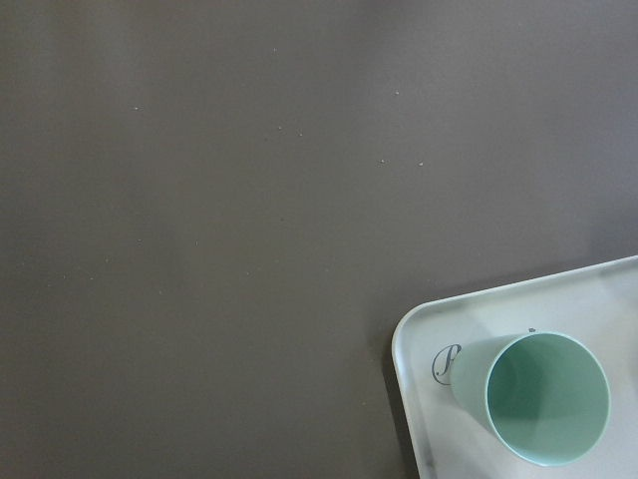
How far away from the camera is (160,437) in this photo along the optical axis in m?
0.321

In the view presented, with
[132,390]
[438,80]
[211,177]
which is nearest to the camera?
[132,390]

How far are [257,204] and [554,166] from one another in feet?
0.805

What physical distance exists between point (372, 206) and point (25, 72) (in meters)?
0.282

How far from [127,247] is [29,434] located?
0.461 feet

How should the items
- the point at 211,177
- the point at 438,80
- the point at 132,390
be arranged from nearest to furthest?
the point at 132,390 → the point at 211,177 → the point at 438,80

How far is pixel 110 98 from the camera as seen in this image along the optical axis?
0.353 m

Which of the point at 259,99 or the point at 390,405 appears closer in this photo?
the point at 390,405

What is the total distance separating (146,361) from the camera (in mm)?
327

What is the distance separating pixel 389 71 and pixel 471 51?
74 mm

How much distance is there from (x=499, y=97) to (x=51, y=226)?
36.5cm

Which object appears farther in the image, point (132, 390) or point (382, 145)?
point (382, 145)

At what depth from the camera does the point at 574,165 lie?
384mm

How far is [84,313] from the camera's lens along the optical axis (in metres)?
0.328

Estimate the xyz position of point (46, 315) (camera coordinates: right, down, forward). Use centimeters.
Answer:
(-19.2, 5.2, 32.5)

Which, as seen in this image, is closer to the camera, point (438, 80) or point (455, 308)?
point (455, 308)

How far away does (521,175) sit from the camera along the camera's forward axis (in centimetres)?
37.8

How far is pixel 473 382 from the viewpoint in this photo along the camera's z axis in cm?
28.9

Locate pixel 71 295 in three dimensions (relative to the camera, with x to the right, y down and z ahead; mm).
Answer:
(-176, 38, 329)

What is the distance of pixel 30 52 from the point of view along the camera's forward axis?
0.352 m

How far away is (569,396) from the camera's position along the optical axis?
29.8 cm

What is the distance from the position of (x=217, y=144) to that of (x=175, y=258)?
9.3 centimetres

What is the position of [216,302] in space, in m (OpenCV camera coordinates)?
(-0.075, 0.044, 0.338)
